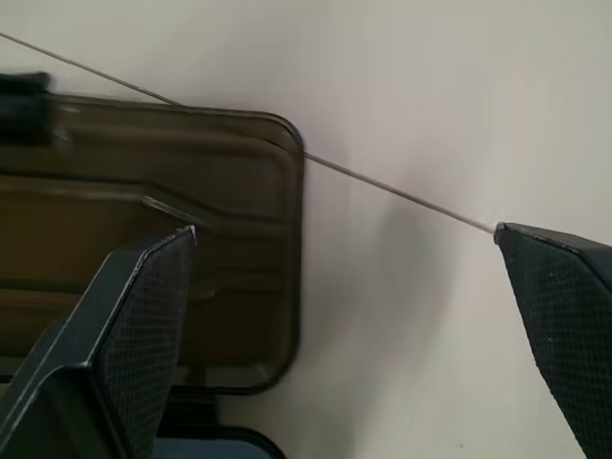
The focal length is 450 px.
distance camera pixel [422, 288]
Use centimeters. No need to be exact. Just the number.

14

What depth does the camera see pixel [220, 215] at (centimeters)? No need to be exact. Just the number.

14

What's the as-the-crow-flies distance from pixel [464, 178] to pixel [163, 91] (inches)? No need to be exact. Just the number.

4

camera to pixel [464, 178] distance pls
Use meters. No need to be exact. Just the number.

0.16

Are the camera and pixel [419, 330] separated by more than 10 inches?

no

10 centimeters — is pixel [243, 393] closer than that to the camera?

no

